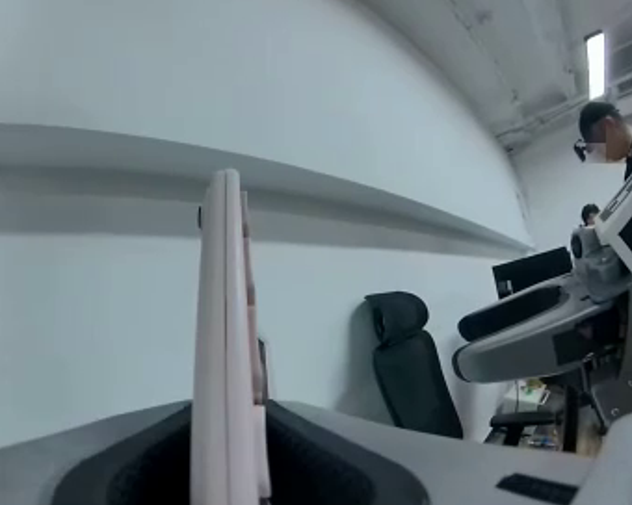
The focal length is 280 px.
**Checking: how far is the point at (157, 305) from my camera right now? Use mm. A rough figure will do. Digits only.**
523

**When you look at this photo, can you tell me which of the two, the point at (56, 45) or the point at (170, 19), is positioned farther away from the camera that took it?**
point at (170, 19)

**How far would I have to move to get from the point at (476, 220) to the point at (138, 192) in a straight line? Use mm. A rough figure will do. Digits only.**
1818

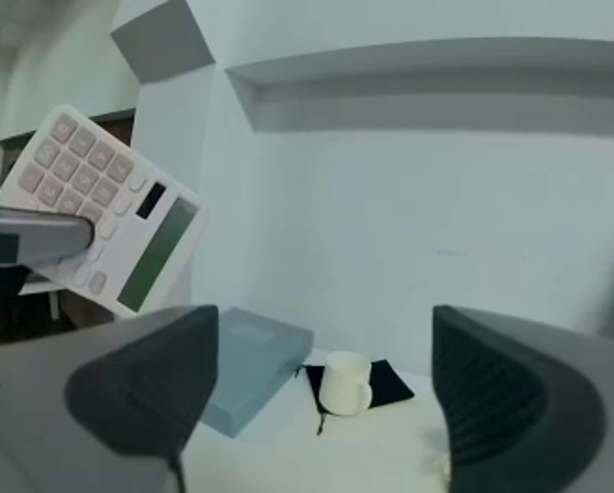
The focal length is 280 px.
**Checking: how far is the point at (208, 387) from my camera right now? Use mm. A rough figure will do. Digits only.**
90

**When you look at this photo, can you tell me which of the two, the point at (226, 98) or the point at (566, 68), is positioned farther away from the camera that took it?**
point at (226, 98)

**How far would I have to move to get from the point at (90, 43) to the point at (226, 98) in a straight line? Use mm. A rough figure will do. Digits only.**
1466

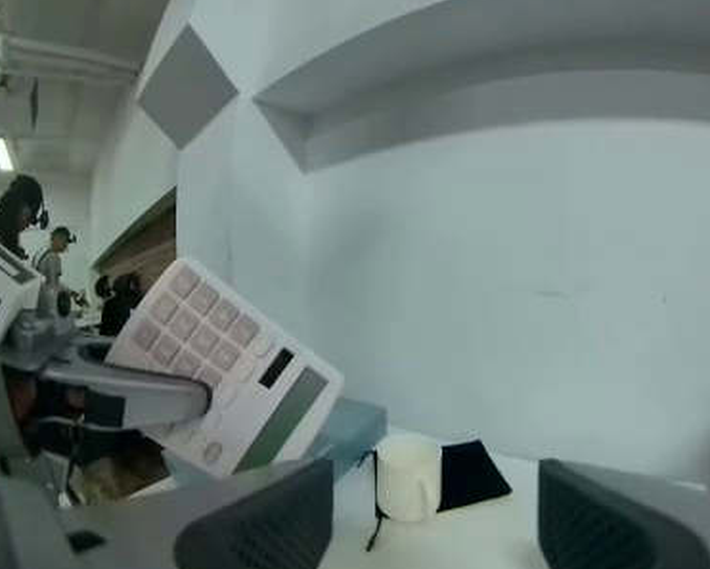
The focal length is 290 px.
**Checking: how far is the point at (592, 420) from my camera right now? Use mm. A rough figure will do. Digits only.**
334

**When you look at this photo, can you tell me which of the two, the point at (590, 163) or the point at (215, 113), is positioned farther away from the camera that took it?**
point at (215, 113)

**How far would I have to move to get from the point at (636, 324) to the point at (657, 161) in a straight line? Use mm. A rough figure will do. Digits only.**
258

